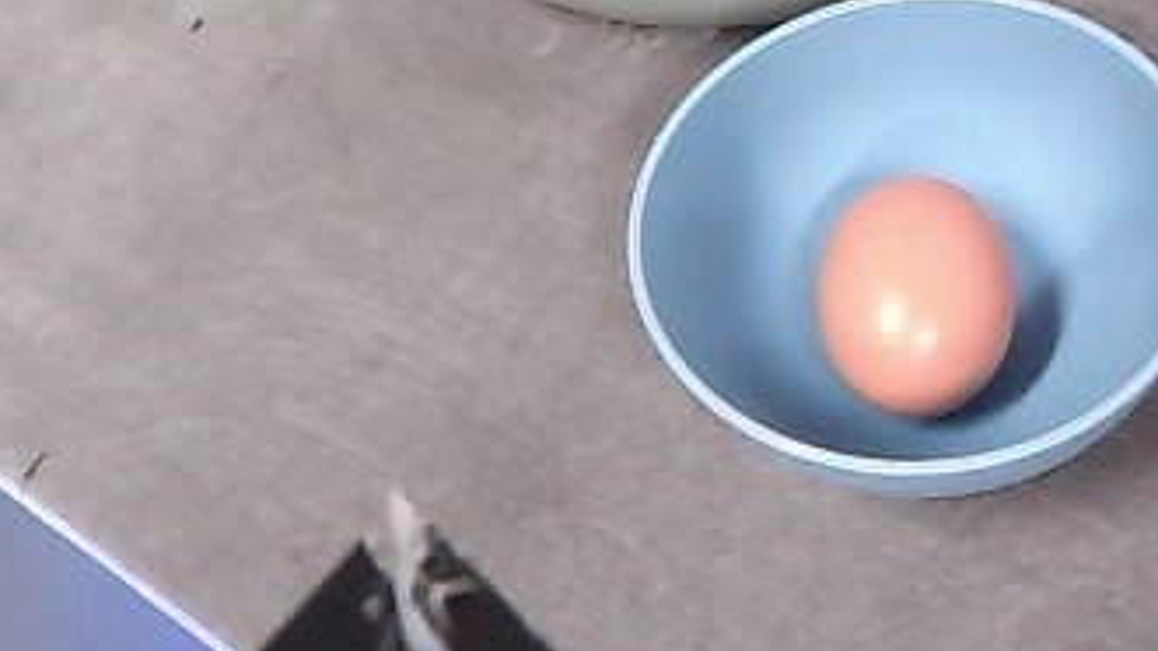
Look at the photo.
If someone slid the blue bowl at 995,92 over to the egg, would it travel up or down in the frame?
down

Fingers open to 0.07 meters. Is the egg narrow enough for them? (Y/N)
Y.

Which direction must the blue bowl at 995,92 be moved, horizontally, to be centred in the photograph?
left

